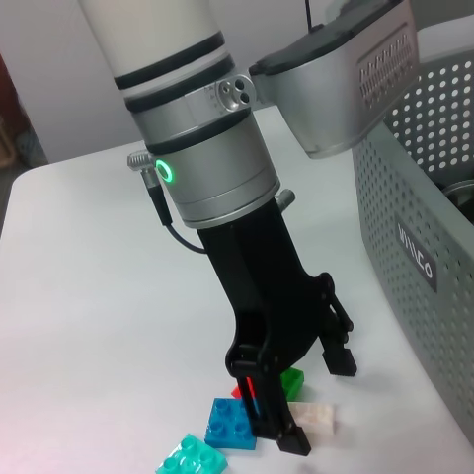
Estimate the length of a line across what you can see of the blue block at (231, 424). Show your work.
Physical size ≈ 3.1 cm
Edge pixels: (230, 447), (233, 399)
Apparent size = sqrt((233 - 230)^2 + (447 - 399)^2) = 48 px
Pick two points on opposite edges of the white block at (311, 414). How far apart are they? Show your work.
Physical size ≈ 1.8 cm
Edge pixels: (310, 432), (312, 402)
Apparent size = sqrt((312 - 310)^2 + (432 - 402)^2) = 30 px
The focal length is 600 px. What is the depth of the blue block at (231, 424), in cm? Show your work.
Depth = focal length * physical size / apparent size = 600 * 3.1 / 48 = 38.8 cm
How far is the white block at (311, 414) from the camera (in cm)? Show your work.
Depth = focal length * physical size / apparent size = 600 * 1.8 / 30 = 36.0 cm
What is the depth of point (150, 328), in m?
0.472
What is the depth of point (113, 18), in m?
0.240
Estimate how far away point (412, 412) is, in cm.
36.9
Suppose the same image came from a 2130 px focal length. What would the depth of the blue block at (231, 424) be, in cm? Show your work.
Depth = focal length * physical size / apparent size = 2130 * 3.1 / 48 = 137.6 cm
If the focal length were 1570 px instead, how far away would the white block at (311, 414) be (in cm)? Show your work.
Depth = focal length * physical size / apparent size = 1570 * 1.8 / 30 = 94.2 cm
